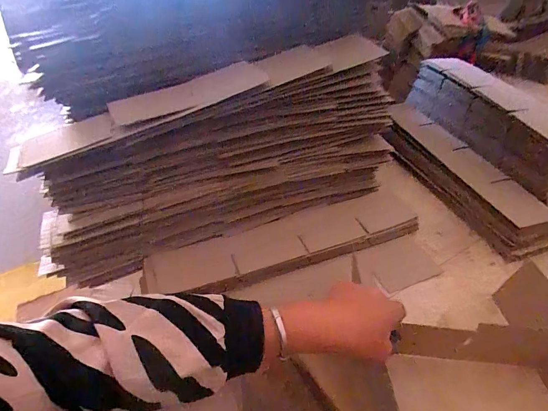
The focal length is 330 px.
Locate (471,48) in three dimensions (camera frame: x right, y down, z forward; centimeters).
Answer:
(80.5, -64.0, 135.5)

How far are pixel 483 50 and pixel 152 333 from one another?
1666 millimetres

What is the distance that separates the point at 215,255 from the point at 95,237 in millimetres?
199

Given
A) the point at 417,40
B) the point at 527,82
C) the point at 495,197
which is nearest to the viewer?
the point at 495,197

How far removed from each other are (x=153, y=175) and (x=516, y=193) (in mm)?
723

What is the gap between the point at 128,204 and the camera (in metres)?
0.533

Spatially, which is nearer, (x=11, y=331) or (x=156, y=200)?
(x=11, y=331)

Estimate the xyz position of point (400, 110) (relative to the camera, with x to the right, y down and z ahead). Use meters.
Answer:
(0.363, -0.274, 0.957)

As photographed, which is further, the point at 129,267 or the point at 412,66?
the point at 412,66

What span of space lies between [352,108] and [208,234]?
36.5 cm

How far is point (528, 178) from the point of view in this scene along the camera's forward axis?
0.674m

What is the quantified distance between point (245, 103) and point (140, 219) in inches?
9.95

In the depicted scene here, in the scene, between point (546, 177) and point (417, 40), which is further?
point (417, 40)

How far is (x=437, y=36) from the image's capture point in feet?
4.049

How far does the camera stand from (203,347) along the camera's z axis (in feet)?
0.933

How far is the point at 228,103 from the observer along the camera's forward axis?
519 millimetres

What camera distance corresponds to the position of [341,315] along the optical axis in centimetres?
34.4

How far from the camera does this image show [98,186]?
52.5 centimetres

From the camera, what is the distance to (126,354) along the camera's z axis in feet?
0.873

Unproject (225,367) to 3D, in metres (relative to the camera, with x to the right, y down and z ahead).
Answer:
(-0.042, 0.142, 0.292)

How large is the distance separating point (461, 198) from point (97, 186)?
0.731m

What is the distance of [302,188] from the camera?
0.642 meters

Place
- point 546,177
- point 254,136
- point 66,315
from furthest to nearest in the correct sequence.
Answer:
point 546,177
point 254,136
point 66,315
